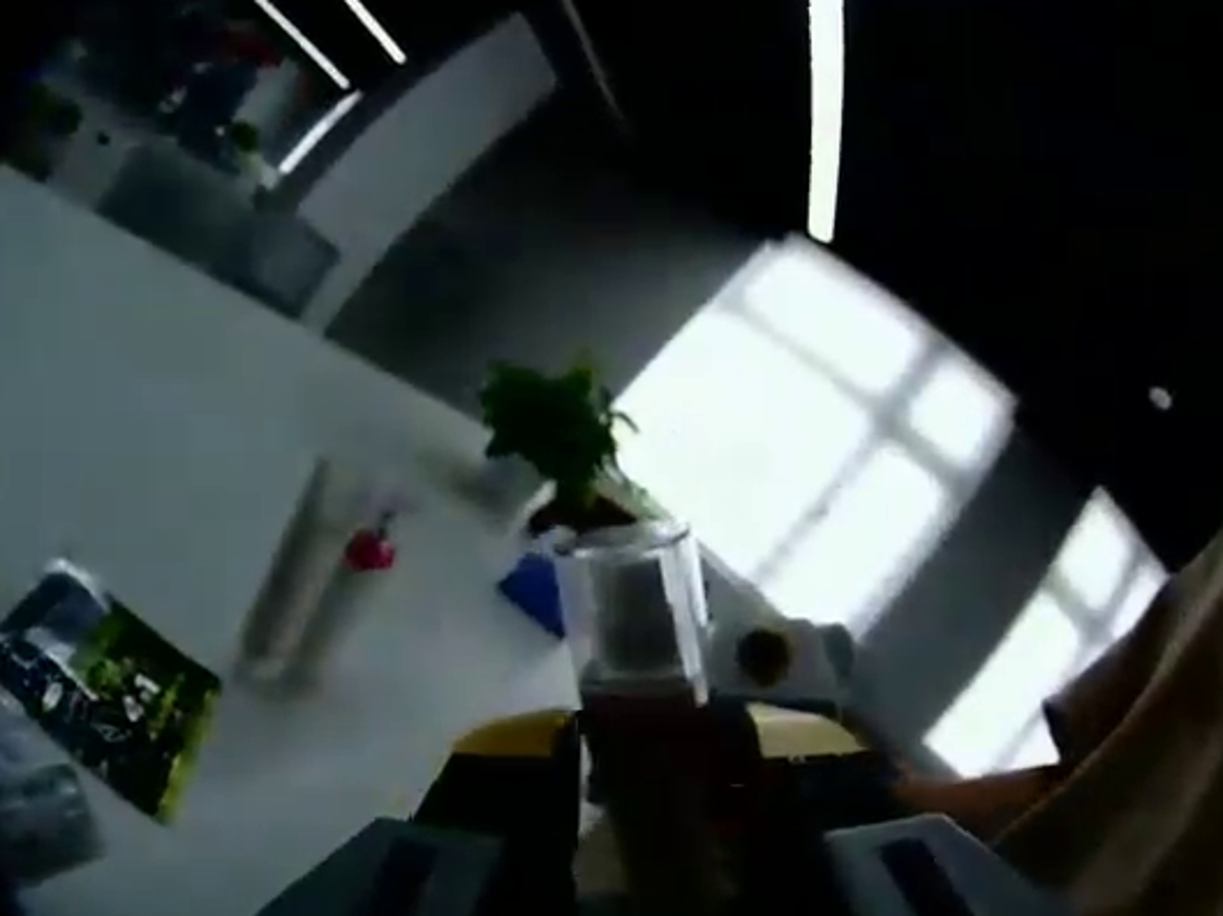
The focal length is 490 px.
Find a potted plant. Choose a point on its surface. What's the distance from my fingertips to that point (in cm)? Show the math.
Where the fingertips would meet: pixel (634, 692), depth ≈ 12.4 cm
Potted plant: pixel (553, 424), depth ≈ 101.7 cm
Forward = object depth − fingertip depth = 101.7 − 12.4 = 89.3 cm
Right of the fingertips ≈ -18.8 cm
Down from the fingertips ≈ -21.5 cm
Straight-line distance = √(forward² + right² + down²) = √(89.3² + (-18.8)² + (-21.5)²) = 93.8 cm
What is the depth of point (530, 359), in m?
2.642
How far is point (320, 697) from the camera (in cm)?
28.8
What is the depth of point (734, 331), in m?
2.480
